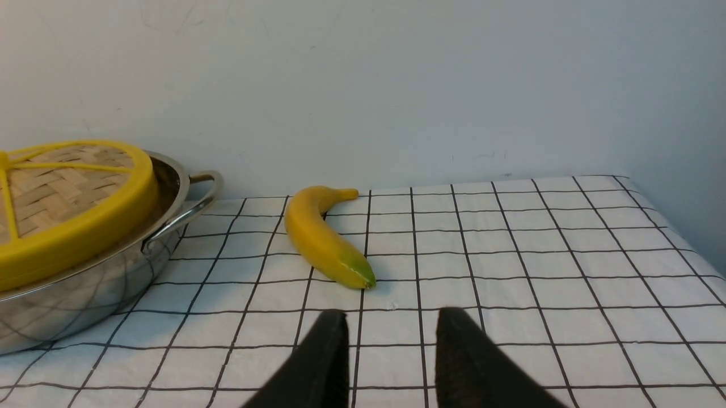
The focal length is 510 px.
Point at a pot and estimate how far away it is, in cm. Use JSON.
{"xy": [59, 305], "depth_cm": 37.1}
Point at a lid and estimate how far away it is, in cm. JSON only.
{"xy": [79, 188], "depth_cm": 41.4}
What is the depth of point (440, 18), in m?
0.521
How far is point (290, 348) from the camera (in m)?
0.385
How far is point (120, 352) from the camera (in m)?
0.388
